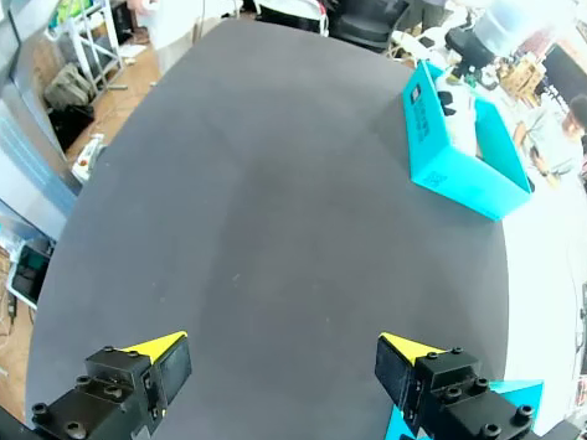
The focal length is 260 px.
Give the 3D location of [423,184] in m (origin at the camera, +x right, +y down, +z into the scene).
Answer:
(0.285, -0.083, 0.520)

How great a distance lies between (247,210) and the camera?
0.428m

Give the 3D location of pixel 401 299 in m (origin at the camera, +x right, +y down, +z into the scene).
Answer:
(0.189, 0.134, 0.411)

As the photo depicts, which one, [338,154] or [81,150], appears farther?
[81,150]

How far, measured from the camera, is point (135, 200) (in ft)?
1.303

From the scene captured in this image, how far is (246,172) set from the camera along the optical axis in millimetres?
459

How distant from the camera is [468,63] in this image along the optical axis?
43.3cm

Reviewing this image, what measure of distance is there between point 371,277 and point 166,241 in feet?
1.118

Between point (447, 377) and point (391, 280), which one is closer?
point (447, 377)

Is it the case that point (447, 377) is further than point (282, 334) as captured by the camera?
No

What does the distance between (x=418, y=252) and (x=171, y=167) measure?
48.8 cm

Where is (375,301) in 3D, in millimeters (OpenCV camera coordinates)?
(136, 133, 401)

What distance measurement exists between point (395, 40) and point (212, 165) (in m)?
2.185

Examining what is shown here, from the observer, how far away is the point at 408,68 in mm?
797

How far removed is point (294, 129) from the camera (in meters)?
0.527

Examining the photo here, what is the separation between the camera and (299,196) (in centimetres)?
45.8

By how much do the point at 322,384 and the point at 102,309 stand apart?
0.361 m

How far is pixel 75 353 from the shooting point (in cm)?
26.5

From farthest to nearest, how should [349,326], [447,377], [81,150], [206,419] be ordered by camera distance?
[81,150], [349,326], [206,419], [447,377]

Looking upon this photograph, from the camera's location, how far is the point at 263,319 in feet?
1.178

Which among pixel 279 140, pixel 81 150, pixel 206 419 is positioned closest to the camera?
pixel 206 419

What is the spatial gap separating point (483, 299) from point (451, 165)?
0.977 ft

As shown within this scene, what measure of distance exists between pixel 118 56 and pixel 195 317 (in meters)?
2.347
